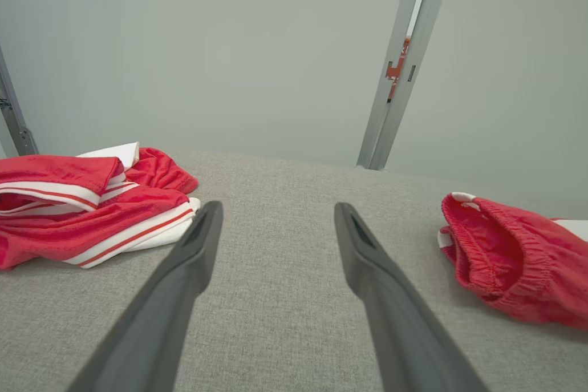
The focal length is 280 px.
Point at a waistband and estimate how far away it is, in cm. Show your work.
Pixel: (501, 257)
Endpoints: (439, 238), (551, 271)
Apparent span = √((551 - 439)² + (271 - 238)²) = 117 px
True span ≈ 9.2 cm
Distance = focal length × true span / apparent span = 280 × 9.2 / 117 = 22.0 cm
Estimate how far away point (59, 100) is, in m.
0.732
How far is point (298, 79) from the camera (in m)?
0.646
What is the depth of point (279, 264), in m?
0.247
